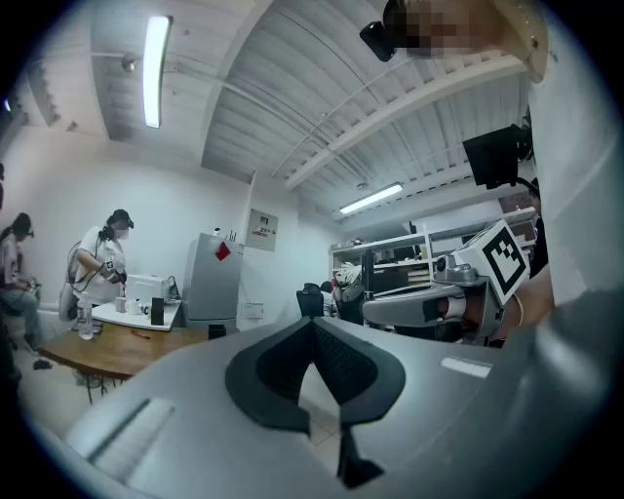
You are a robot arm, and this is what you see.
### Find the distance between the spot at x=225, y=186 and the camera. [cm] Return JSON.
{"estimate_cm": 207.7}

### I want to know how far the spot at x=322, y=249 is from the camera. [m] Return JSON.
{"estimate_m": 3.395}

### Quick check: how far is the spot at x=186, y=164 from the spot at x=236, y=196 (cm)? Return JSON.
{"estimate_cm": 95.6}

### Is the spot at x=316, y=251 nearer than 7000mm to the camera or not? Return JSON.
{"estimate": true}

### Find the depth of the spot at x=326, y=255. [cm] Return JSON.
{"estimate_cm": 345.4}

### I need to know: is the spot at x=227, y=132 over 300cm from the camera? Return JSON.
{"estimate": false}

